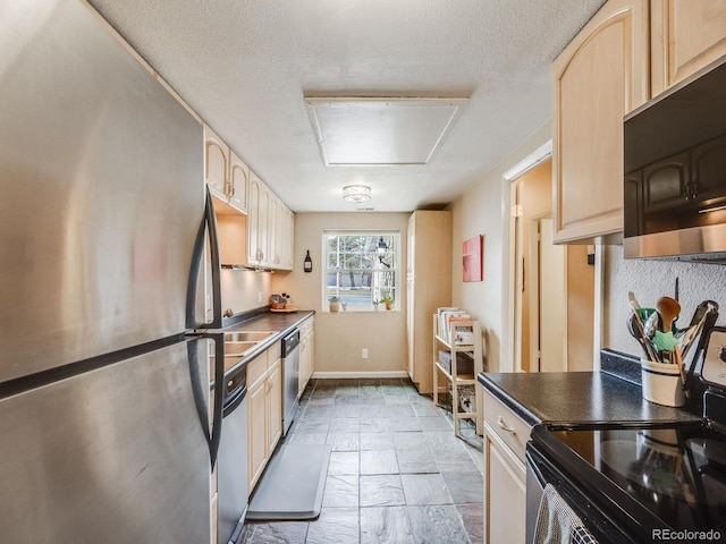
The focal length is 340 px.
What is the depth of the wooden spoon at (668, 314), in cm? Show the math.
Edges: (667, 296), (667, 331)
True size parallel to the image plane ≈ 11.5 cm
Size in the image = 331 - 296 = 35 px
Depth = focal length · true size / size in the image = 340 · 11.5 / 35 = 111.7 cm
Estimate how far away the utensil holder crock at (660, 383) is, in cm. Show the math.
Edges: (663, 363), (663, 405)
True size parallel to the image plane ≈ 13.8 cm
Size in the image = 405 - 363 = 42 px
Depth = focal length · true size / size in the image = 340 · 13.8 / 42 = 111.7 cm
